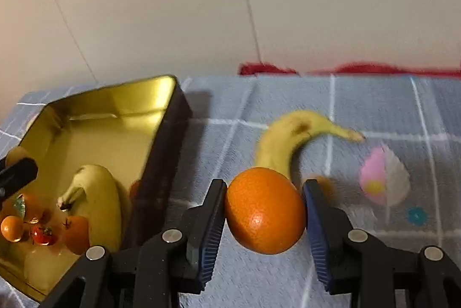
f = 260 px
Question: Under the rule 'ignore the orange located at <263, 205> unless it is the farther of it and the banana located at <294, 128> from the lens', is the orange located at <263, 205> ignored?
Answer: Yes

Question: With y growing downward, would a filter keeping objects whose y is smaller than the y of the orange located at <263, 205> keep the banana?
Answer: Yes

